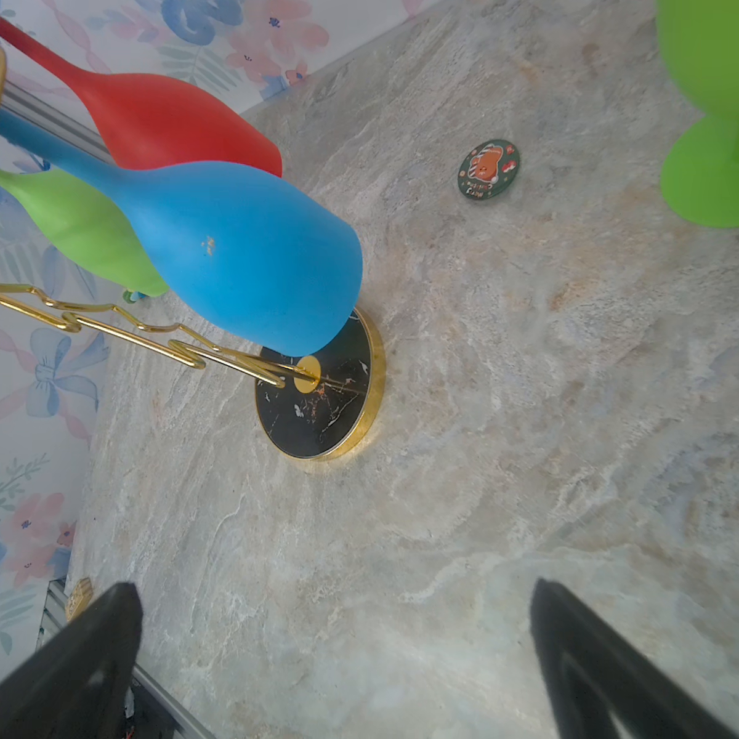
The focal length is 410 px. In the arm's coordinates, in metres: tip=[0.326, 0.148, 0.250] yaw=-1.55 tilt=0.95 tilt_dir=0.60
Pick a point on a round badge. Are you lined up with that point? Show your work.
Round badge: at (488, 170)
Spot straight below the gripper: (545, 531)
Gap right in the picture ≈ -0.005 m
Gap up in the picture ≈ 0.262 m
Picture right, in the arm's axes = (cos(yaw), sin(yaw)) = (cos(-1.55), sin(-1.55)) = (0.021, -1.000)
Picture up, in the arm's axes = (-sin(yaw), cos(yaw)) = (1.000, 0.021)
Move = gap right × picture right + gap up × picture up = -0.005 × (0.021, -1.000) + 0.262 × (1.000, 0.021) = (0.262, 0.011) m
Target = tip + move = (0.326, 0.148) + (0.262, 0.011) = (0.588, 0.159) m
Length of the move = √(0.262² + 0.011²) = 0.262 m
Lined up (within 0.02 m)? 0.262 ≥ 0.02, so no
